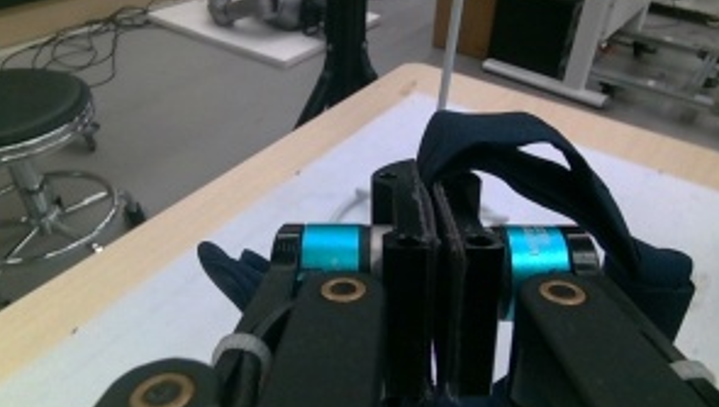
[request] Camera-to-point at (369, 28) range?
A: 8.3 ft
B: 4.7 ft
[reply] A
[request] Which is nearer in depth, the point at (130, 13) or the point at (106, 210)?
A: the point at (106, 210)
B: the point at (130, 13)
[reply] A
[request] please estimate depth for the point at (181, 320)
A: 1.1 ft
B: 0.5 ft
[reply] A
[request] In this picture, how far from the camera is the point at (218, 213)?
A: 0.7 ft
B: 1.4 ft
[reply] B
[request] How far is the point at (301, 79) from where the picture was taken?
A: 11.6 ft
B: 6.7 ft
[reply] B
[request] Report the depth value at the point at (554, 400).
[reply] 0.2 ft
